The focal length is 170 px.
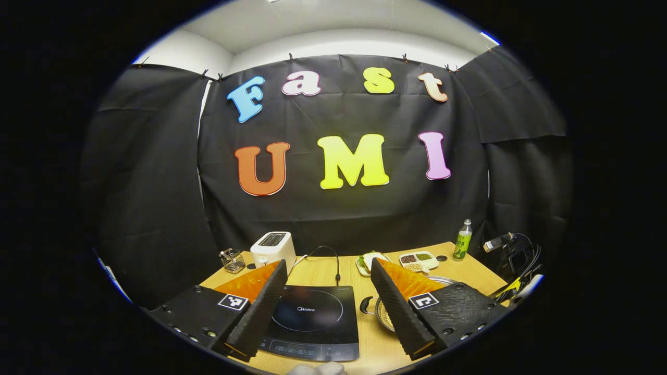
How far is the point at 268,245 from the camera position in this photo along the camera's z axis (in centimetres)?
55.6

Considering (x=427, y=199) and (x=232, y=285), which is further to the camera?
(x=427, y=199)

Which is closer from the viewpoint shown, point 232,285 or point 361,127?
point 232,285

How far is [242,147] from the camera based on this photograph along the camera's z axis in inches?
30.27

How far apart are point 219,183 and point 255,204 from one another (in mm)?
262

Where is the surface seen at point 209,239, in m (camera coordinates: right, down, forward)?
(-0.699, 0.314, 0.728)

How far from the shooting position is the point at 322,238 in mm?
813

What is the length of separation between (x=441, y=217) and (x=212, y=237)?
1.318 metres

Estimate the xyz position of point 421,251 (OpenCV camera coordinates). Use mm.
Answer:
(412, 314, 639)

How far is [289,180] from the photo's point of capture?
2.590 ft

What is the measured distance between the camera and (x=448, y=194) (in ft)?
2.524

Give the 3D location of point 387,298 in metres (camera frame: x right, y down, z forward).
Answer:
(0.039, 0.086, 0.090)

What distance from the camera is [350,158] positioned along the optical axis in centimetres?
78.2

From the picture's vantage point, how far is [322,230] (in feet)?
2.650

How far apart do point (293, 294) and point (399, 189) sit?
69.4 cm

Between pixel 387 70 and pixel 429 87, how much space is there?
283 mm

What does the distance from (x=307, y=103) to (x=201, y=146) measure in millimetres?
680

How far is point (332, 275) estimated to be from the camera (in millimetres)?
574

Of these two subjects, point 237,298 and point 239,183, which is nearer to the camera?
point 237,298

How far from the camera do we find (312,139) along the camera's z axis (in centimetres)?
77.4

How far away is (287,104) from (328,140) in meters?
0.324
